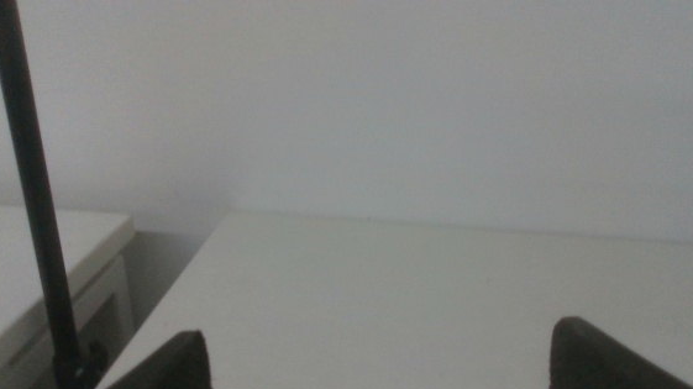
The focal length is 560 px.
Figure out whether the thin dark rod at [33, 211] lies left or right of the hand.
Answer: left
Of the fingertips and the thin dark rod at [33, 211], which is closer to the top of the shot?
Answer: the thin dark rod at [33, 211]
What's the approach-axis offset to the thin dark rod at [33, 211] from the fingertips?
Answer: approximately 11.0 inches
